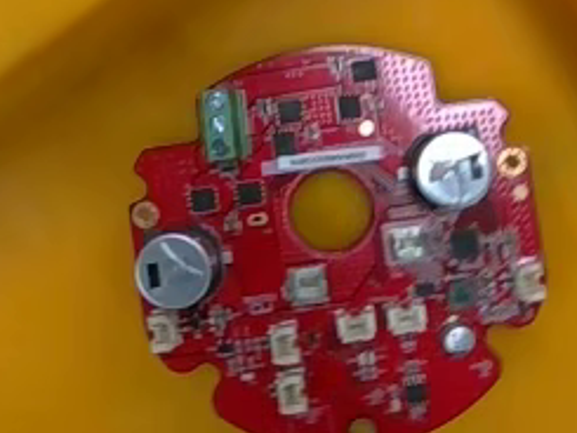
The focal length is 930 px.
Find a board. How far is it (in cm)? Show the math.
Location: (333, 241)
Edges: (135, 283), (535, 218)
Size in the image = √((535 − 135)² + (283 − 218)²) = 405 px
Actual size ≈ 9.0 cm
Distance from the camera = focal length × actual size / size in the image = 930 × 9.0 / 405 = 20.7 cm
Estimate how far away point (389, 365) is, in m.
0.208
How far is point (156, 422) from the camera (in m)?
0.227
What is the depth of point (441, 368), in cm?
20.8
